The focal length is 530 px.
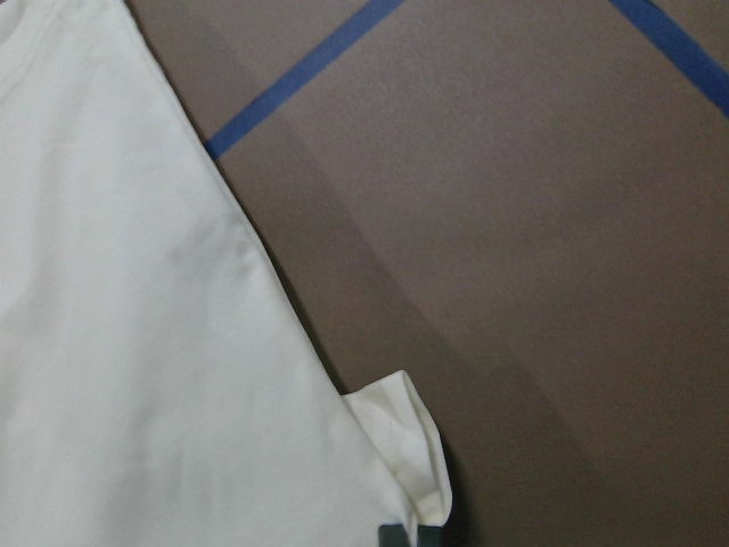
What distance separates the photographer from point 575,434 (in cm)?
17.6

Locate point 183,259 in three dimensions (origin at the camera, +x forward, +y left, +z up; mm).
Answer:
(216, 75, 5)

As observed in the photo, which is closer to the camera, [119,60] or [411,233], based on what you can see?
[411,233]

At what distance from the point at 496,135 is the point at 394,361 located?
9.2 centimetres

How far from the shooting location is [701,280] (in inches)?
6.73

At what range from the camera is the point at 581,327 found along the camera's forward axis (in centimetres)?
17.9

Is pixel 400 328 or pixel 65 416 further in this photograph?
pixel 65 416

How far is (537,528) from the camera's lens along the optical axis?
0.18 metres

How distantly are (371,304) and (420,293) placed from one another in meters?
0.02

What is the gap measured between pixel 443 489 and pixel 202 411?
97mm

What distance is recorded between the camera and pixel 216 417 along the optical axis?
204mm

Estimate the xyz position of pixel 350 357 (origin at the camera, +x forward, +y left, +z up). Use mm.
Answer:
(199, 6, -32)

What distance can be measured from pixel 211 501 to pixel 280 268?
9.3cm

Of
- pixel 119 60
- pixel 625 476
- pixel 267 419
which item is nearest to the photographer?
pixel 625 476

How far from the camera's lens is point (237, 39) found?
22.9cm

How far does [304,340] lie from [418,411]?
49mm

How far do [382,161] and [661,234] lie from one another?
0.333 ft

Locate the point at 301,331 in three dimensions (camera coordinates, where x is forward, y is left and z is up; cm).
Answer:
(19.9, 2.4, -2.2)

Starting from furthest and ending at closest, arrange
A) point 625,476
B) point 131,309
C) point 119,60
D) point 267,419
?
1. point 119,60
2. point 131,309
3. point 267,419
4. point 625,476

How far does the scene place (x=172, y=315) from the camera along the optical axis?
0.21 meters

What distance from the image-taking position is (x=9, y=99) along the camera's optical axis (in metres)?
0.26

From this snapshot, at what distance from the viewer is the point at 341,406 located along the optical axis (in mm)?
188
